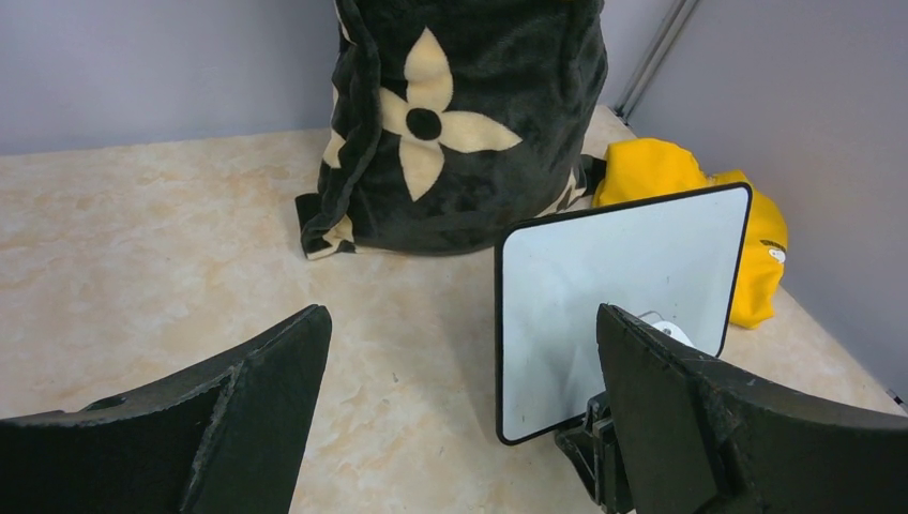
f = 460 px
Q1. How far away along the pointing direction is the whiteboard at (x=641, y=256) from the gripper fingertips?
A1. About 18.8 cm, forward only.

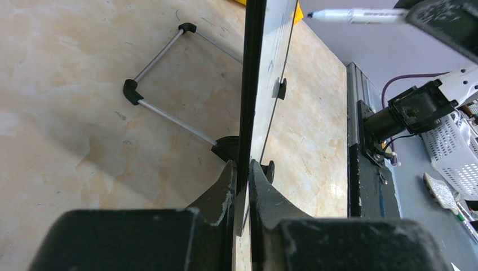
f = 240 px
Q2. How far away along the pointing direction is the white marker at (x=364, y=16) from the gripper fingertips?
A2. About 9.8 cm, forward only.

